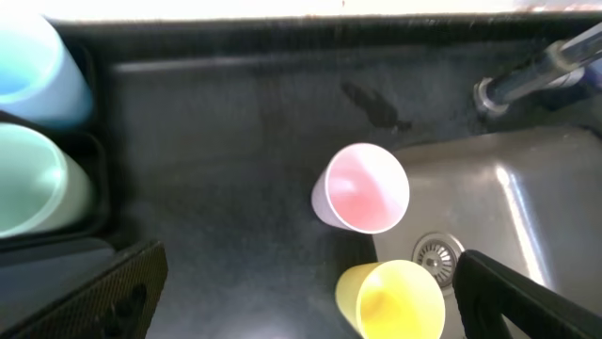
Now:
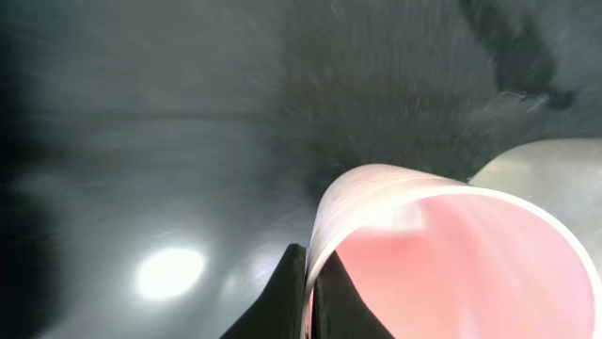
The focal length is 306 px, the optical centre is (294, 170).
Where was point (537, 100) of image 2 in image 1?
[393, 128]
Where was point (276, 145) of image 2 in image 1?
[266, 168]
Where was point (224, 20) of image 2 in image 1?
[231, 111]
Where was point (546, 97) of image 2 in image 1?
[397, 127]
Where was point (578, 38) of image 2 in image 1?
[402, 98]
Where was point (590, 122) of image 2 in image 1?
[423, 136]
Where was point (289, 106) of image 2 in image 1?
[270, 148]
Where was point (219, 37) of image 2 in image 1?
[229, 119]
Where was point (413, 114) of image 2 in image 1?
[334, 143]
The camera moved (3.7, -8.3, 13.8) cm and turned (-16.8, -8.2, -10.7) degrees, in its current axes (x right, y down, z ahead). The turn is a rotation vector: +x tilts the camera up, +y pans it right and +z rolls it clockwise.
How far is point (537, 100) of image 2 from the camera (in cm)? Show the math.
Match in image 1: (393, 128)
Lens distortion: small
Corrected for the turn = (393, 128) rotated by (16.8, 8.2, 10.7) degrees = (471, 52)
Shift in x = 471 - 537 = -66 px
Pixels from centre = 471 - 294 = 177 px
Depth = (focal length · move right - pixels from centre · move ahead) / shift = (306 · 3.7 - 177 · 13.8) / (-66) = (1132.2 - 2442.6) / (-66) = -1310.4 / (-66) = 19.9 cm
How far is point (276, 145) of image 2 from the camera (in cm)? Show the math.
Match in image 1: (266, 168)
Lens distortion: small
Corrected for the turn = (266, 168) rotated by (16.8, 8.2, 10.7) degrees = (319, 75)
Shift in y = 75 - 145 = -70 px
Pixels from centre = 75 - 170 = -95 px
Depth = (focal length · move down - pixels from centre · move ahead) / shift = (306 · (-8.3) - (-95) · 13.8) / (-70) = (-2539.8 - (-1311)) / (-70) = -1228.8 / (-70) = 17.6 cm
